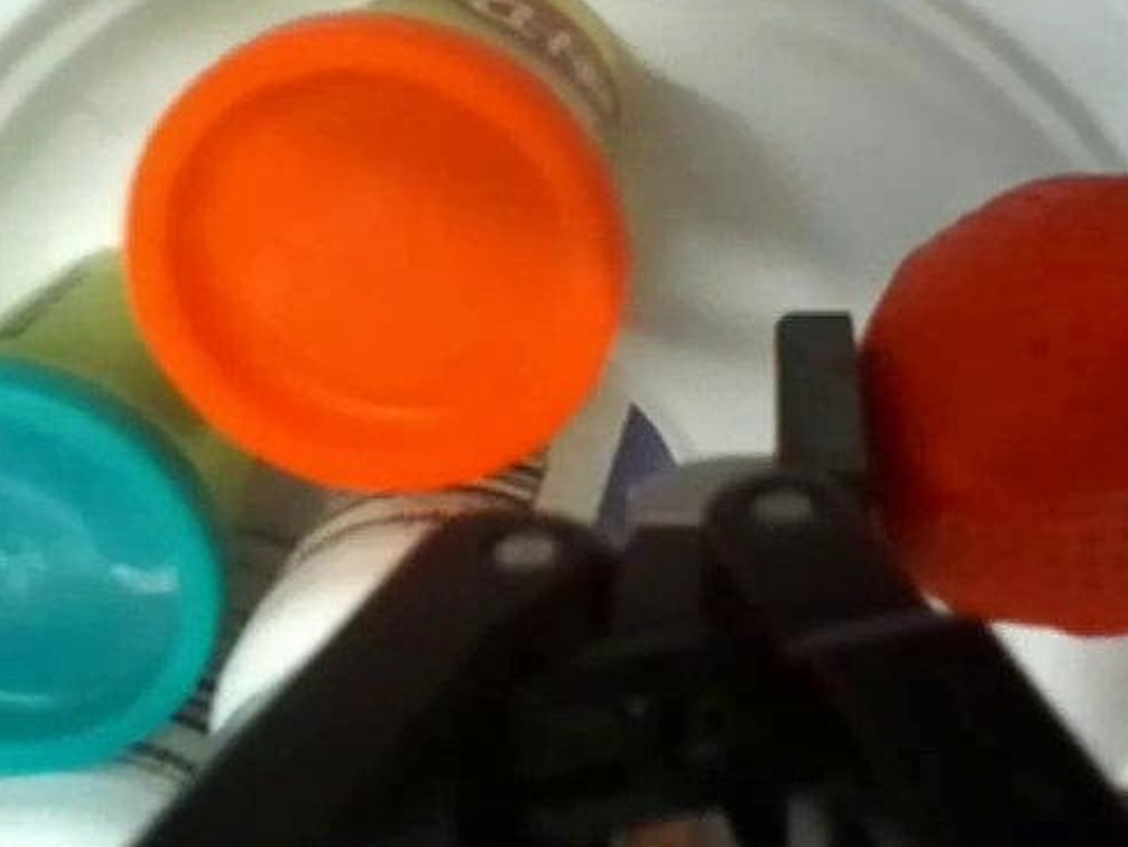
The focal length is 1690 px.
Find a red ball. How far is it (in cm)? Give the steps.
Position in the image: (1085, 340)
Opposite edges: (1089, 176), (1089, 633)
Size in the image = 633 - 176 = 457 px
Actual size: about 4.2 cm
Depth = focal length * actual size / size in the image = 1690 * 4.2 / 457 = 15.5 cm
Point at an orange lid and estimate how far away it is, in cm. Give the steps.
Position in the image: (377, 236)
Opposite edges: (125, 250), (626, 250)
Size in the image = 626 - 125 = 501 px
Actual size: about 5.0 cm
Depth = focal length * actual size / size in the image = 1690 * 5.0 / 501 = 16.9 cm
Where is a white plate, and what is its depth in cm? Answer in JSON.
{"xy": [912, 51], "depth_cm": 20.7}
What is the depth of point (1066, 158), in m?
0.208
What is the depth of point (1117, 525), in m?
0.149
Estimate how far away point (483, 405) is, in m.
0.173
